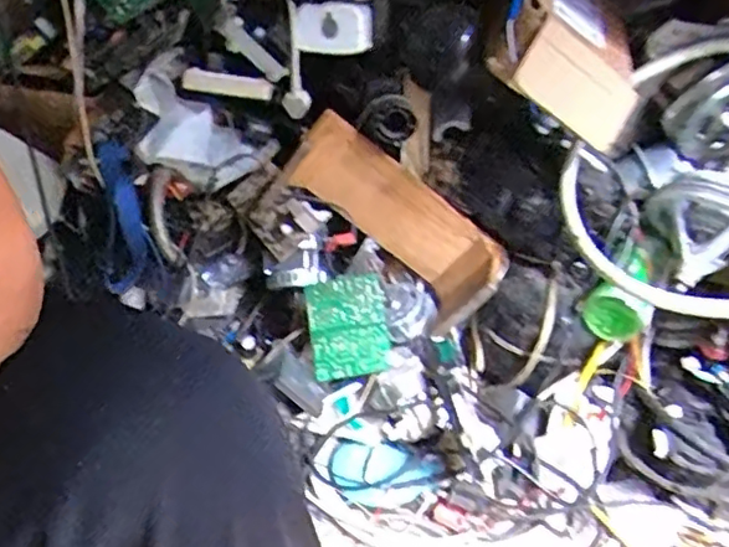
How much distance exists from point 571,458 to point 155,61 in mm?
712

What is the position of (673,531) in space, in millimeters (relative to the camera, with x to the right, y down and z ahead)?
(365, 305, 816)

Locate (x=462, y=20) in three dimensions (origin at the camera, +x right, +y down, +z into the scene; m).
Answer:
(0.111, -0.286, 0.783)

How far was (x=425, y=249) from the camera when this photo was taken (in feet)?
3.051

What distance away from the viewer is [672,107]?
2.581 feet

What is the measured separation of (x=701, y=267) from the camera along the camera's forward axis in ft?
2.674

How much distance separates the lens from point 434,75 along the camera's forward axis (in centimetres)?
88.7

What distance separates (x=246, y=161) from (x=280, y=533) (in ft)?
2.415

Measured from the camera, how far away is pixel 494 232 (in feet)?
3.031

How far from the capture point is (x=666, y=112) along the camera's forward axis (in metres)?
0.790

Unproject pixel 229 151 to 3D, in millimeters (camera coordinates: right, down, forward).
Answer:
(-187, -168, 960)

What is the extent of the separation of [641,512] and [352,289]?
440mm

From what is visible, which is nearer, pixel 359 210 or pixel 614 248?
pixel 614 248

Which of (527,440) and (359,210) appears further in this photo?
(359,210)

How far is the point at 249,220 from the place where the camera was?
3.003 feet

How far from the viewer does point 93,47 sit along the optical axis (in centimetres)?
85.7

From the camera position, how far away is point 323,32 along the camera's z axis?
2.755ft

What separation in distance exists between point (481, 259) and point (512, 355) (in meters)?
0.132

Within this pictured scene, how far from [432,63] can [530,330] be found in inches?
14.05

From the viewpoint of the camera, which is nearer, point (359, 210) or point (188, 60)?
point (188, 60)

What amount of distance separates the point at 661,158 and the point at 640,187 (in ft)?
0.270
